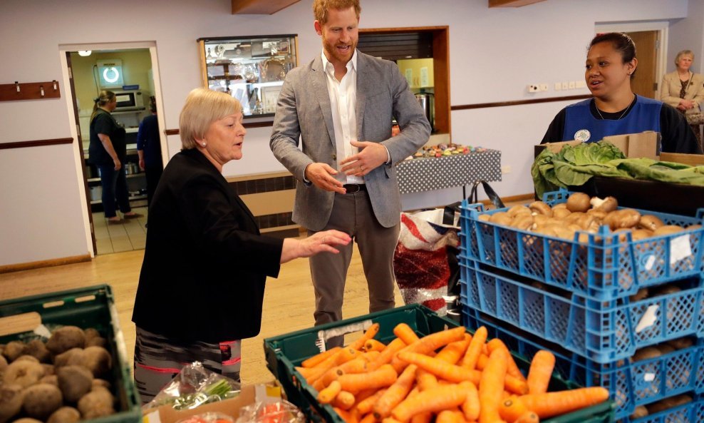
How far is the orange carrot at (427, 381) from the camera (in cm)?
137.1
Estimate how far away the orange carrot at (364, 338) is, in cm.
168.0
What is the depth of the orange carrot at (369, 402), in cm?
136.8
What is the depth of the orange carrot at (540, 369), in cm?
136.3
